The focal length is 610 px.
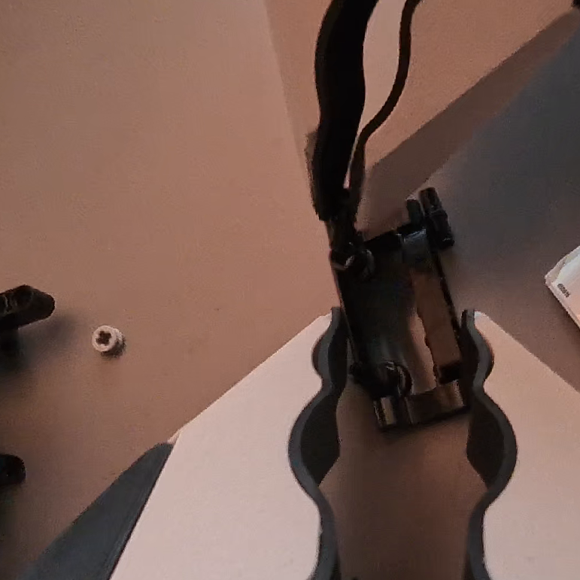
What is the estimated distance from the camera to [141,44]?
213 millimetres

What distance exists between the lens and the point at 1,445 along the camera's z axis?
0.624ft

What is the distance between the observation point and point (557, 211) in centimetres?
14.9

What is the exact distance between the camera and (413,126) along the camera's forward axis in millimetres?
111

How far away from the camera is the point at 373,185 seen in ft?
0.41

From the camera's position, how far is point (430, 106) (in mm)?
107

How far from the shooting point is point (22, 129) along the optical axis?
221 millimetres
